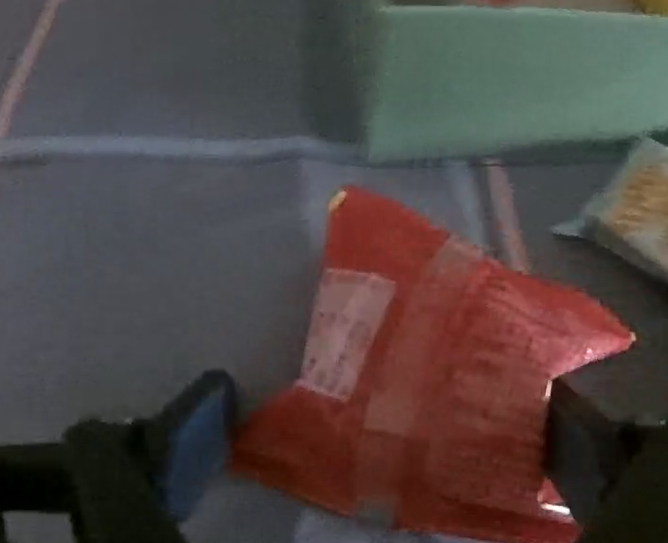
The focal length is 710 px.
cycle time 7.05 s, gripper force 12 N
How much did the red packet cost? Can't tell from the photo
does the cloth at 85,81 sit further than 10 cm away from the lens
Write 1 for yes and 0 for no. 1
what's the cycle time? 7.05 s
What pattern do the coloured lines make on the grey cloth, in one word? Checked
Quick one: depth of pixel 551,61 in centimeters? about 18.8 cm
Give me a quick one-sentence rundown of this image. A crumpled red packet sits between dark gripper fingers on a grey cloth with coloured lines, with a pale green box and a small clear packet behind it.
